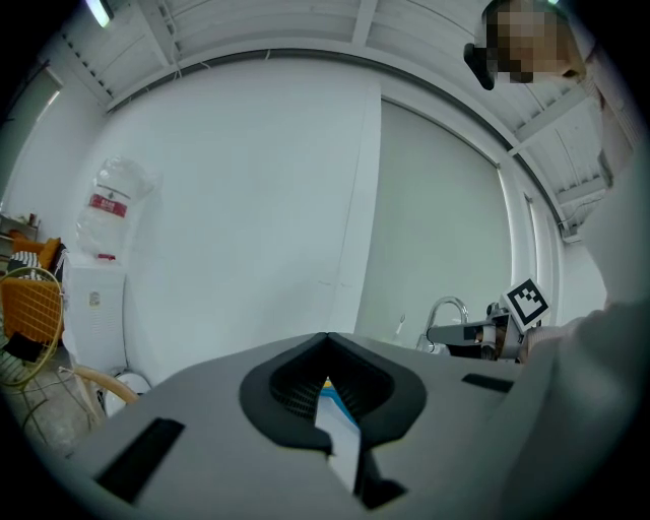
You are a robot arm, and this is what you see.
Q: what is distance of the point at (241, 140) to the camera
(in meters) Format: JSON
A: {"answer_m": 0.536}
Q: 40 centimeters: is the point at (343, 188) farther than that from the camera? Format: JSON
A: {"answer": true}
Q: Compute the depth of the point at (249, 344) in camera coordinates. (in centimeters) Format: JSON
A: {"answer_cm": 45.5}
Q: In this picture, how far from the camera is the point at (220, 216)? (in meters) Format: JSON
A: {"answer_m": 0.494}
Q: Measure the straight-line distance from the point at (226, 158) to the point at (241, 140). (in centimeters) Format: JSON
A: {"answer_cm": 11.4}
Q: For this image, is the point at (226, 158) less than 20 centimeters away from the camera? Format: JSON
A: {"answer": false}
